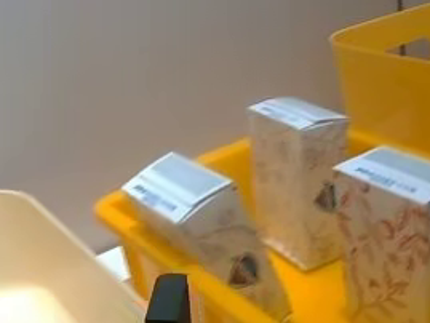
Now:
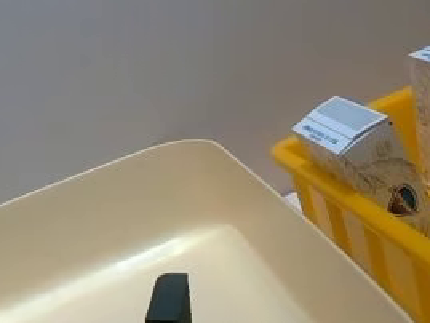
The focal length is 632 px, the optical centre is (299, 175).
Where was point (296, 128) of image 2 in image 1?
[126, 188]
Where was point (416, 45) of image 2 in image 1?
[253, 97]
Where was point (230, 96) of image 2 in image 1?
[47, 141]
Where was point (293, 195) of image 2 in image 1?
[113, 258]
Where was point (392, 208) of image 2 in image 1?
[233, 279]
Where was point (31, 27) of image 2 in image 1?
out of view
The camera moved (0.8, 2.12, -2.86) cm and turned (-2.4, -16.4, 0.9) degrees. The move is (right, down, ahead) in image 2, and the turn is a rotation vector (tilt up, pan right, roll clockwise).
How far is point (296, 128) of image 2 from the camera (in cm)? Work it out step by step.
Same point in image 1: (126, 188)
Lens distortion: small
With the camera's turn undone = (126, 188) rotated by (2.4, 16.4, -0.9) degrees = (311, 163)
Disparity in y = 163 - 128 = 35 px
Pixels from centre = 163 - 175 = -12 px
Depth = (focal length · move down - pixels from centre · move ahead) / disparity = (632 · 2.12 - (-12) · (-2.86)) / 35 = (1339.84 - 34.32) / 35 = 1305.52 / 35 = 37.3 cm
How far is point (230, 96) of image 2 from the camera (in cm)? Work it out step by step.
Same point in image 1: (47, 141)
Lens distortion: small
With the camera's turn undone = (47, 141) rotated by (2.4, 16.4, -0.9) degrees = (239, 120)
Disparity in y = 120 - 96 = 24 px
Pixels from centre = 120 - 175 = -55 px
Depth = (focal length · move down - pixels from centre · move ahead) / disparity = (632 · 2.12 - (-55) · (-2.86)) / 24 = (1339.84 - 157.3) / 24 = 1182.54 / 24 = 49.3 cm
